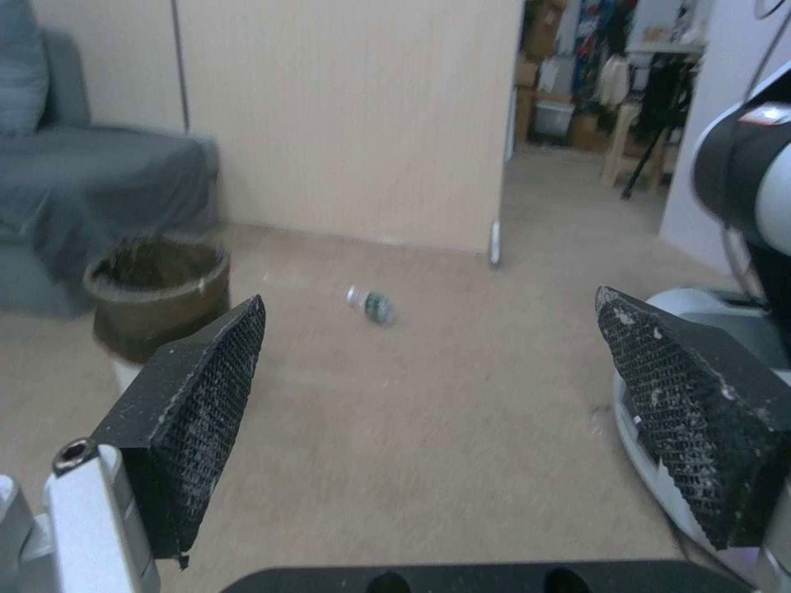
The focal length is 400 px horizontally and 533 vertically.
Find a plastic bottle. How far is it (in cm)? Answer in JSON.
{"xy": [372, 304], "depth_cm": 115.3}
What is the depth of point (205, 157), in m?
1.529
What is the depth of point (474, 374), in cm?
100.2
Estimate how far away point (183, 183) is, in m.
1.386
